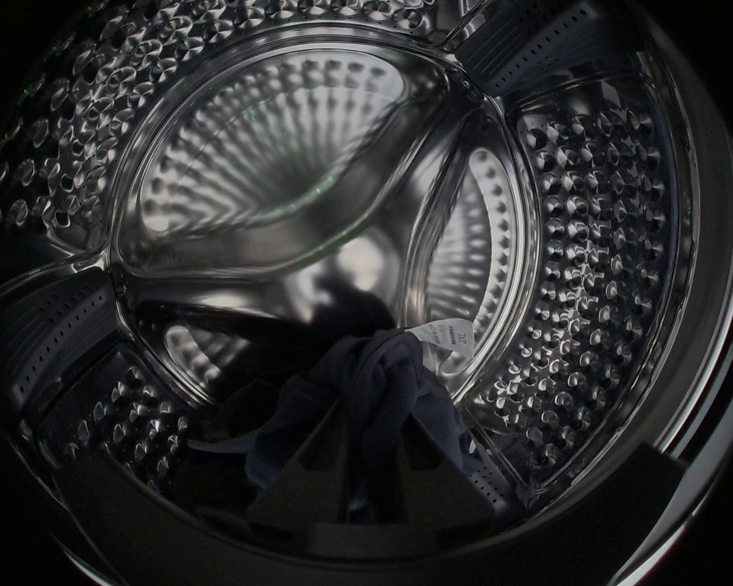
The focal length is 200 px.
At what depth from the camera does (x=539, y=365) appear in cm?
19.7

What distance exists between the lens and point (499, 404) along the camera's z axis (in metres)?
0.222

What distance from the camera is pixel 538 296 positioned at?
218 millimetres

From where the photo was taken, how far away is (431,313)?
19.1 cm

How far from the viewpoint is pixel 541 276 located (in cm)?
21.2

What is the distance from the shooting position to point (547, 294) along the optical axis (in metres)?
0.207

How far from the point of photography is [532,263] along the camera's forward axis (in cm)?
21.2

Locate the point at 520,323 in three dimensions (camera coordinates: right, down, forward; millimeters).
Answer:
(218, 44, 233)

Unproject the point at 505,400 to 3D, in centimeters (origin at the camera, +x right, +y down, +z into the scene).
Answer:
(19.4, 15.1, 21.7)

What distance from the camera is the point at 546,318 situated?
0.671ft

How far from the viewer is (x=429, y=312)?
190 mm
